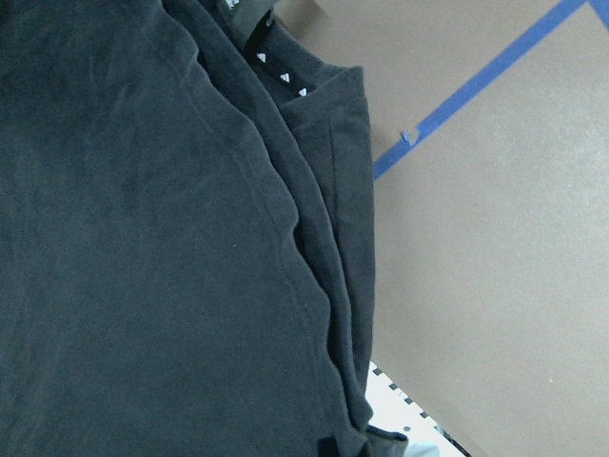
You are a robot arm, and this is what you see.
Q1. As seen in the photo, which lies farther from the camera: point (225, 74) or point (562, 321)?
A1. Point (562, 321), I'd say.

Q2. Point (342, 228) is how far from the camera, in mm?
A2. Close to 236 mm.

Q3. What's the distance from my viewpoint to point (18, 53), in mm?
A3. Looks like 267 mm.

